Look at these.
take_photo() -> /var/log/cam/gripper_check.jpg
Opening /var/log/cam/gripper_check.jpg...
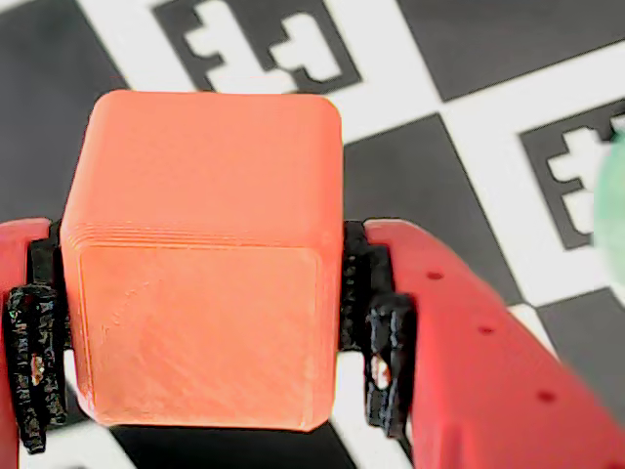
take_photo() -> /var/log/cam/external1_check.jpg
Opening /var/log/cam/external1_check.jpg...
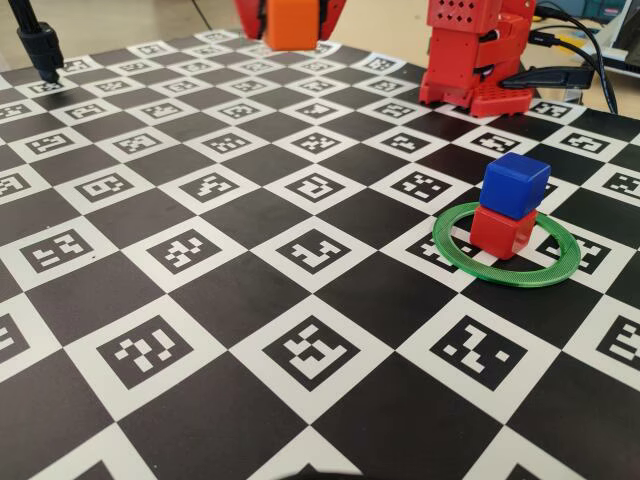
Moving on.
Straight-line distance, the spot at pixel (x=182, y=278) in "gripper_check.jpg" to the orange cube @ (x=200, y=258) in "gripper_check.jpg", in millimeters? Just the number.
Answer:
5
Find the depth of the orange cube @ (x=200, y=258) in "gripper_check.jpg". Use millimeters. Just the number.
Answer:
104
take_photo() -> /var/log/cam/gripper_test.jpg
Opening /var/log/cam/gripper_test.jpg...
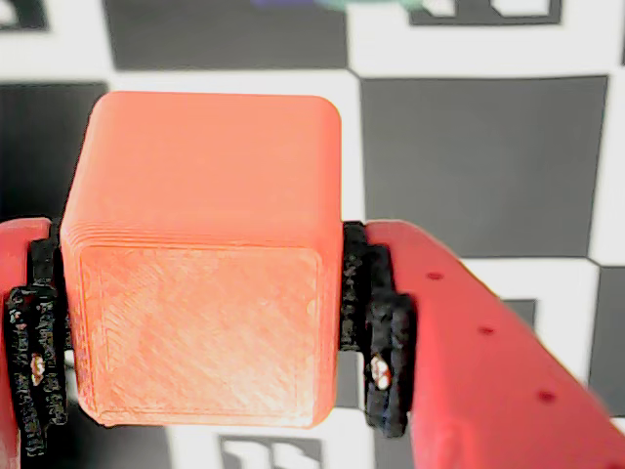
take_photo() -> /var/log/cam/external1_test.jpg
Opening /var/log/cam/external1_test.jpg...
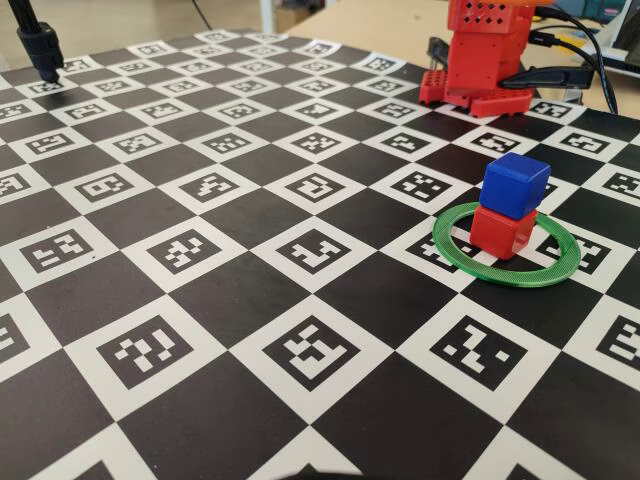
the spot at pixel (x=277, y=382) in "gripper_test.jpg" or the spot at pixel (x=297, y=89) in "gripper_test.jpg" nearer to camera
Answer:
spot at pixel (x=277, y=382) in "gripper_test.jpg"
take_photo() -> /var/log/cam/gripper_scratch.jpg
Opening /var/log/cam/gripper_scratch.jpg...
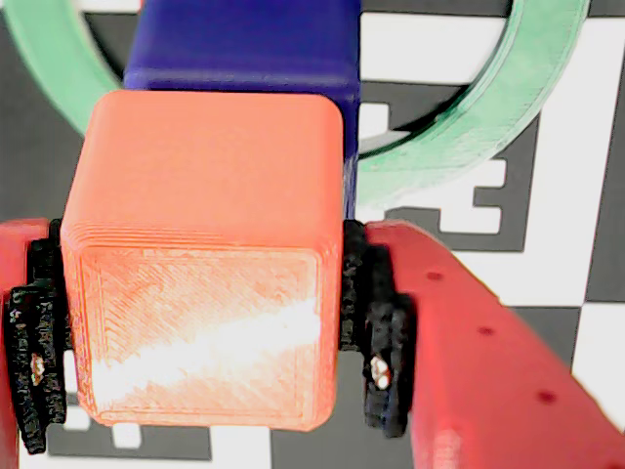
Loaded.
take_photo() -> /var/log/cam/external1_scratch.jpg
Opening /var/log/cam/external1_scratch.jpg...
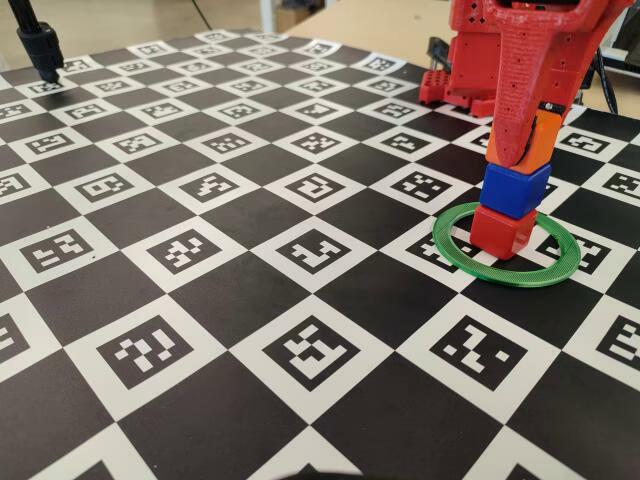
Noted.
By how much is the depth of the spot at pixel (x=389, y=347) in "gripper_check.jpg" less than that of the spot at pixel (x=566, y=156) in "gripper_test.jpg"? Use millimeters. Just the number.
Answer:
184
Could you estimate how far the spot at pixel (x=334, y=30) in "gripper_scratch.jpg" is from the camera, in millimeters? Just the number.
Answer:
136
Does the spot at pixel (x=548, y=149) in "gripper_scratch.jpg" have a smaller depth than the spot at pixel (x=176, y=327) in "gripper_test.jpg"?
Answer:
no
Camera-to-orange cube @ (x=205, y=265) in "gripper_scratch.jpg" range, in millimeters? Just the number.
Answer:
103
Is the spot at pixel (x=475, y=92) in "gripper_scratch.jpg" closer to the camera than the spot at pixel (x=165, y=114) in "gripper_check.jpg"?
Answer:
no
